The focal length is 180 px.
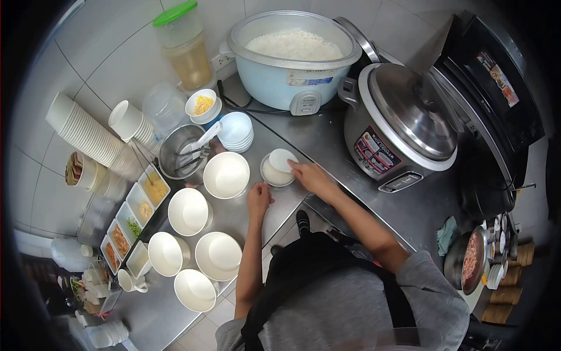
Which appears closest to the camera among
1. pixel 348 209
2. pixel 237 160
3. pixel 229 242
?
pixel 348 209

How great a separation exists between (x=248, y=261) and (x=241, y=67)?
592 millimetres

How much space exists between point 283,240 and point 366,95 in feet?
3.895

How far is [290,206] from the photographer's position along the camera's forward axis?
554mm

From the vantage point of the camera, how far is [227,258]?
0.452 meters

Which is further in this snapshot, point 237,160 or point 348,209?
point 237,160

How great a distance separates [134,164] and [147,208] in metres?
0.155

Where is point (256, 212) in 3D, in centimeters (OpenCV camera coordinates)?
(-7.2, 8.2, 43.1)

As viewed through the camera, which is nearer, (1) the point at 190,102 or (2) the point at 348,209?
(2) the point at 348,209

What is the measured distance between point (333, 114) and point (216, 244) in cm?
60.0

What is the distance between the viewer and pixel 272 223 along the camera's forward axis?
1.773 ft

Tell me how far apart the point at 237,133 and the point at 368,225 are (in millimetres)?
434

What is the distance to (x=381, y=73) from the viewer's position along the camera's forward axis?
37.3cm

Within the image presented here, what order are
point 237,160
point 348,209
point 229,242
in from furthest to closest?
point 237,160 → point 229,242 → point 348,209

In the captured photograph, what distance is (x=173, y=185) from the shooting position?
18.10 inches

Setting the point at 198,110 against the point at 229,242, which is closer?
the point at 229,242

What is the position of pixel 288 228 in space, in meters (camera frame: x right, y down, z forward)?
(0.017, 0.375, 1.324)

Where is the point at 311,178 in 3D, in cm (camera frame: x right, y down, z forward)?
(5.9, 0.0, 42.5)

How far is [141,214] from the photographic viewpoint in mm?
453

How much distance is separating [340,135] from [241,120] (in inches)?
13.98

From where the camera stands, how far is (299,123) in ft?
2.178

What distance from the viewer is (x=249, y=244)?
0.400m

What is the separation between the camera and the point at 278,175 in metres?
0.519
